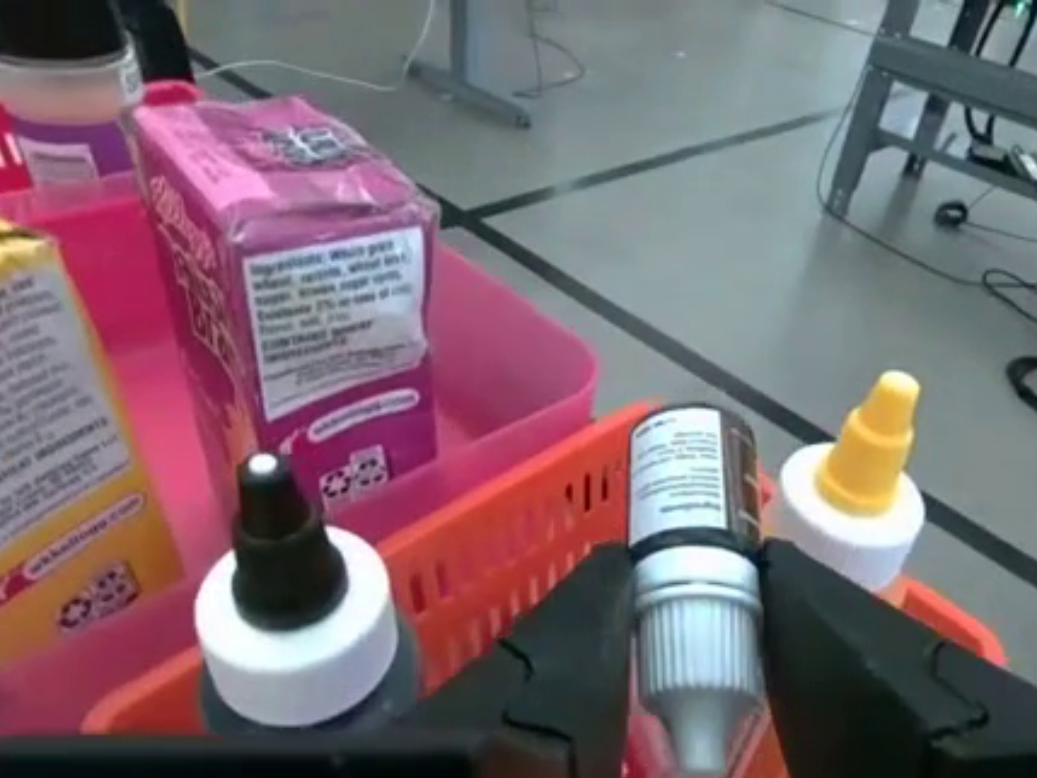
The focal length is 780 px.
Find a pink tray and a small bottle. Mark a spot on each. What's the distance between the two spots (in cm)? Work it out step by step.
Pink tray: at (516, 370), depth ≈ 24.4 cm
Small bottle: at (310, 653), depth ≈ 10.6 cm
Difference across the image ≈ 5.1 cm
Depth difference = 24.4 − 10.6 = 13.8 cm
Straight-line distance = √(difference across the image² + depth difference²) = √(5.1² + 13.8²) = 14.7 cm
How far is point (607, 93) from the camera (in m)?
3.205
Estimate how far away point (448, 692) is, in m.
0.064
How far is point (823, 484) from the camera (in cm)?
13.8
